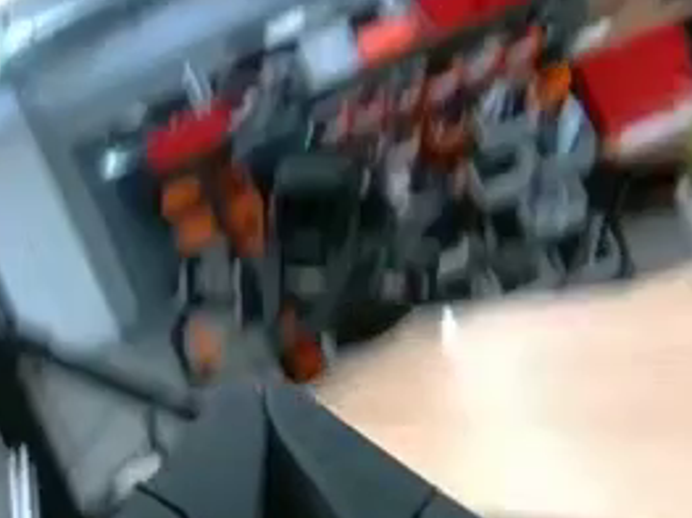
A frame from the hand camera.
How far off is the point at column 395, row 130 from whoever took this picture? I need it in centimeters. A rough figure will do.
230 cm
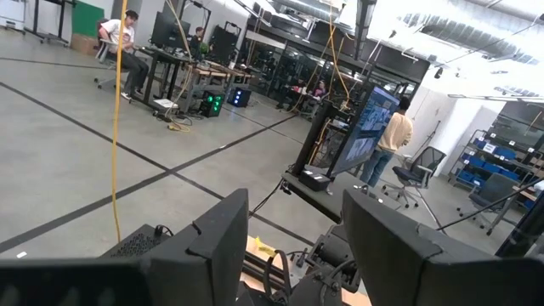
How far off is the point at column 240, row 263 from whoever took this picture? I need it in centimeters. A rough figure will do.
9 cm
